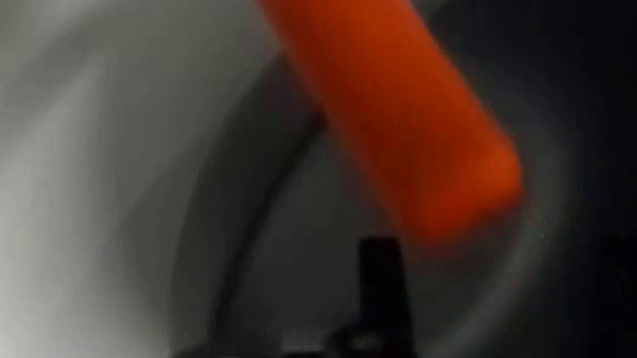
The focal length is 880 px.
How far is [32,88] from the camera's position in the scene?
17.9 cm

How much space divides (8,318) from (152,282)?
32 mm

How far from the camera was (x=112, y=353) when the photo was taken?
0.678 feet

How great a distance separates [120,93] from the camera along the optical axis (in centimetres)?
18.7

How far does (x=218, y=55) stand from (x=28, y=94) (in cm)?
4.0

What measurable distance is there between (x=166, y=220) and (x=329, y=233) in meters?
0.05

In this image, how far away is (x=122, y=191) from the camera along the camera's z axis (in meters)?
0.19

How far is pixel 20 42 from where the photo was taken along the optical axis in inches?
6.88

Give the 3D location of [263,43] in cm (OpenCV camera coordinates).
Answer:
(-1.2, -3.0, 19.9)

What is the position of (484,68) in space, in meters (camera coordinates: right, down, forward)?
(0.044, -0.029, 0.233)

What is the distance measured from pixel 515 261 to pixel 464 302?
0.02 metres

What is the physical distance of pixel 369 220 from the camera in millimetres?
240

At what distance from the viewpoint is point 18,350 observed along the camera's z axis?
19.5 centimetres

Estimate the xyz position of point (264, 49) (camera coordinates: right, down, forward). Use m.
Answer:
(-0.012, -0.028, 0.200)

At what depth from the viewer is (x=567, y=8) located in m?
0.22

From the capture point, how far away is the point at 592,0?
214mm

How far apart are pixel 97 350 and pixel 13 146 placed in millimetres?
53
